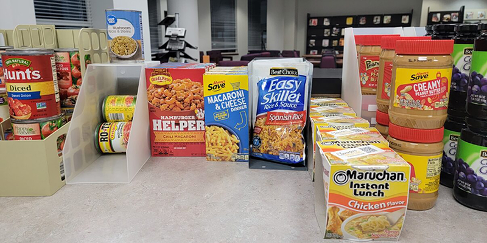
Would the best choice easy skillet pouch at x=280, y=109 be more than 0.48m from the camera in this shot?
yes
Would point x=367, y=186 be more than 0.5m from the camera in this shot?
yes
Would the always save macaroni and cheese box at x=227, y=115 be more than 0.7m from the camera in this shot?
yes
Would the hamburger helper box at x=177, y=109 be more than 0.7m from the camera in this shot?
yes
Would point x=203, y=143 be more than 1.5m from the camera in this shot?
no
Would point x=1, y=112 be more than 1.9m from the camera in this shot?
no
